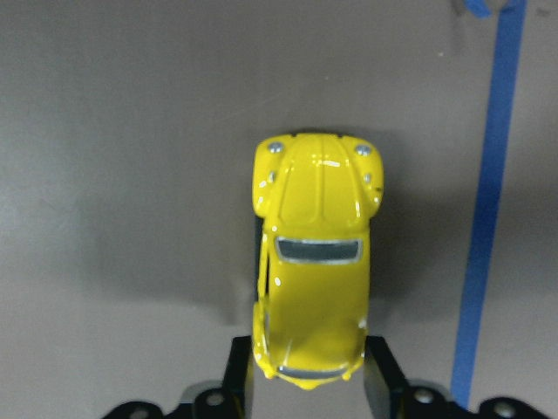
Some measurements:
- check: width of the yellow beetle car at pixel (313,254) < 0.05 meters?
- Yes.
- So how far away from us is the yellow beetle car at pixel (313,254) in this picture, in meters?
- 0.136 meters.
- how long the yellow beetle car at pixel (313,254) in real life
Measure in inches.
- 3.6 inches.
